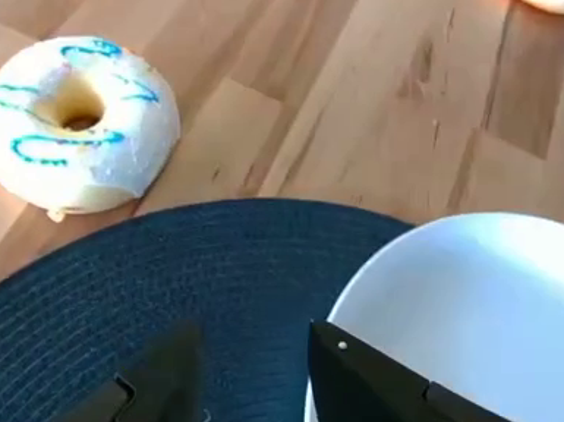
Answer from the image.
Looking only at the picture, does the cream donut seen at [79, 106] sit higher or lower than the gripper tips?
In the picture, the cream donut seen at [79, 106] appears higher than the gripper tips.
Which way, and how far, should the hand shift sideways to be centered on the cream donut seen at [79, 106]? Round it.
The left/right displacement of the cream donut seen at [79, 106] relative to the tool tip is 7cm left.
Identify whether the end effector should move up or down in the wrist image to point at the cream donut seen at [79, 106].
Going by the hand-eye camera, the hand must shift toward the cream donut seen at [79, 106] up.
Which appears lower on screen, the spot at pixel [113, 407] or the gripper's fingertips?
The spot at pixel [113, 407] is lower in the shot.
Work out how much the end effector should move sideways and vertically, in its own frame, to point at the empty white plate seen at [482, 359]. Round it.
To line the gripper up with the empty white plate seen at [482, 359] in its own frame, it should move 10cm right and 6cm down.
